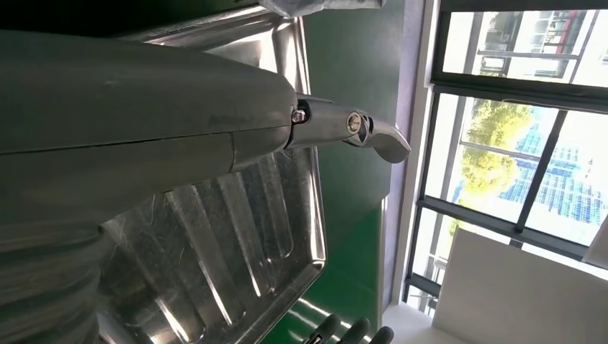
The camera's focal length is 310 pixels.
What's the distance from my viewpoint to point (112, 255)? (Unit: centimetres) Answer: 21.1
